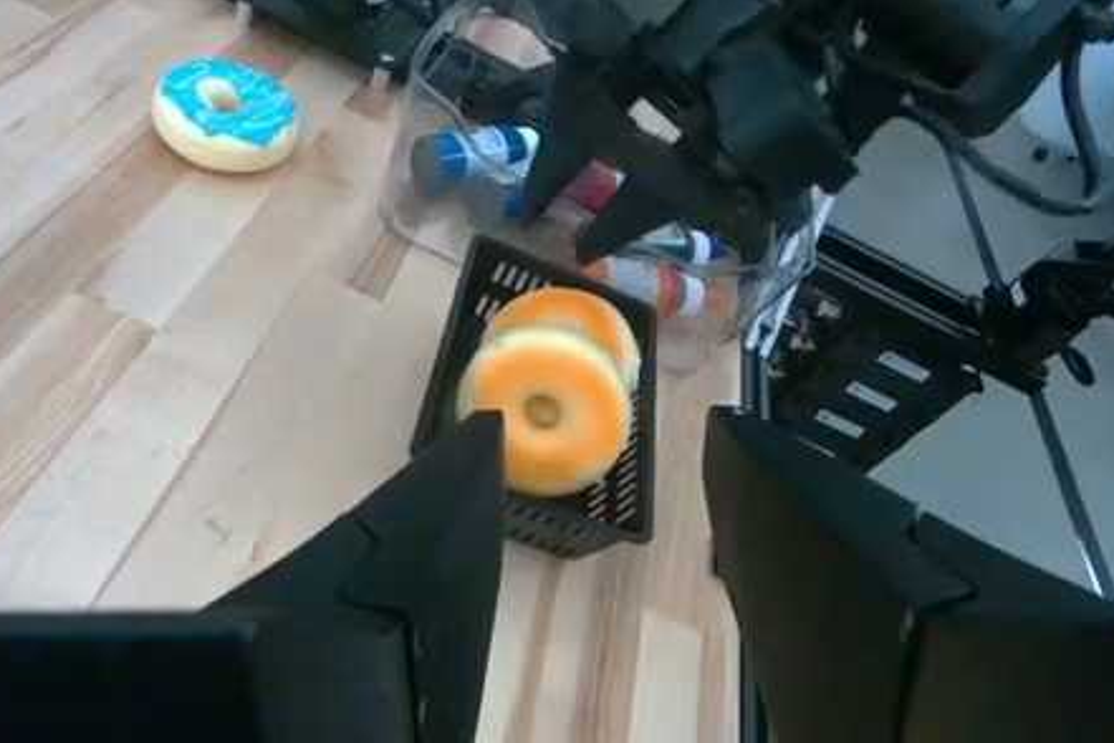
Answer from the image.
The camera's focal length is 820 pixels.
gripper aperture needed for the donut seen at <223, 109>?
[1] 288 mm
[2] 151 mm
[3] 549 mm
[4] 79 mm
[4] 79 mm
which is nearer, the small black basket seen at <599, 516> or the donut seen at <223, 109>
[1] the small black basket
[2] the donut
[1] the small black basket
